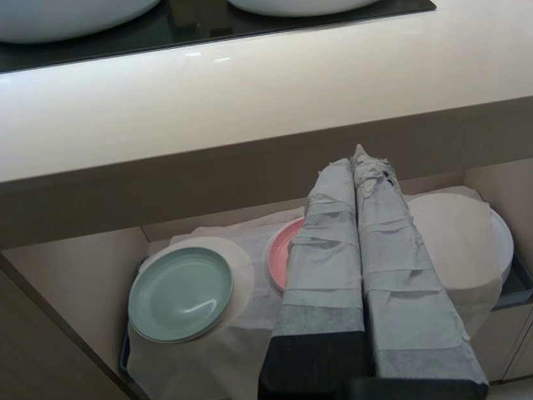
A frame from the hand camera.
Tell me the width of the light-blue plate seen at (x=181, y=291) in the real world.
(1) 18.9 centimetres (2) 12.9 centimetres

1

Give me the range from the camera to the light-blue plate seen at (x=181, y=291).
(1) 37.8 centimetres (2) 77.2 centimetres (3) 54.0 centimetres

2

